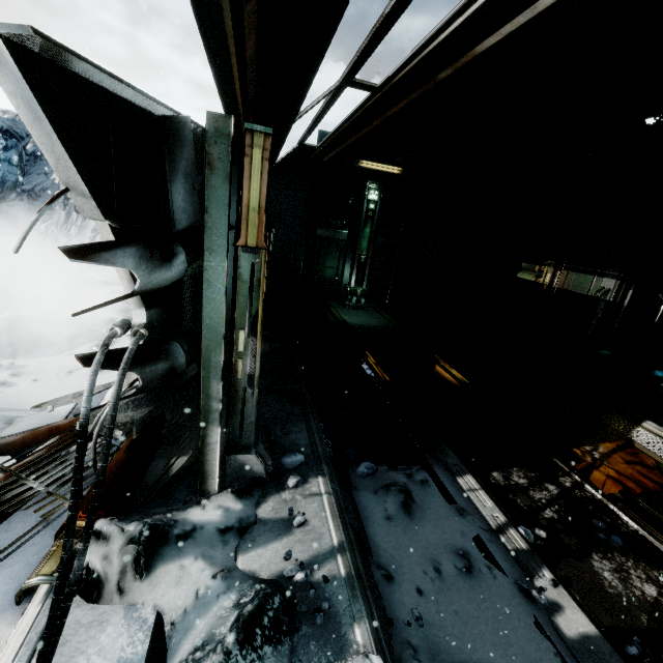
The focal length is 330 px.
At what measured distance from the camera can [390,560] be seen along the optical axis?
108 inches

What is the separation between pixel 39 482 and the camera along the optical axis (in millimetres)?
2703

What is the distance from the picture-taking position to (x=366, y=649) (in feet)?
6.11

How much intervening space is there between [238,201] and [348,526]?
108 inches

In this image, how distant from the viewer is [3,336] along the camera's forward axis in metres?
5.01

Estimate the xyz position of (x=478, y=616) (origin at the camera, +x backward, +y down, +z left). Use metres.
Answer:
(-2.48, 2.13, -1.10)

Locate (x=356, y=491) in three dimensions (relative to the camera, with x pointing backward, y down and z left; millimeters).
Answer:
(-3400, 1642, -260)

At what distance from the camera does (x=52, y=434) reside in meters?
3.18

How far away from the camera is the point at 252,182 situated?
5.87 feet

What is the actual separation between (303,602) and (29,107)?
9.42 feet

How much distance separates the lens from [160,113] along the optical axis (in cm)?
196

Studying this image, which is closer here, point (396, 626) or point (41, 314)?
point (396, 626)

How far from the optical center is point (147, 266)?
2004 millimetres

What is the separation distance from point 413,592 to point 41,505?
117 inches

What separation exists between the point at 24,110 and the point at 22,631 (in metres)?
2.57

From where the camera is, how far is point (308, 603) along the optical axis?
204 cm

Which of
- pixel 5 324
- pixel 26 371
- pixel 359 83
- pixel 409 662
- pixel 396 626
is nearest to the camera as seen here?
pixel 409 662

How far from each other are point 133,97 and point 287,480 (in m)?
2.90

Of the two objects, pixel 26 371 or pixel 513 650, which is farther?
pixel 26 371

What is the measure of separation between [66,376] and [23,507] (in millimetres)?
2450

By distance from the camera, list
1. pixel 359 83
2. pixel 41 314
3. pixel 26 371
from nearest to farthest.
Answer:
1. pixel 359 83
2. pixel 26 371
3. pixel 41 314

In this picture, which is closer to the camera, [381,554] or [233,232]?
[233,232]

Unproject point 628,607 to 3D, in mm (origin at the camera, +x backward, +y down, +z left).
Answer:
(-2768, 2305, -2478)
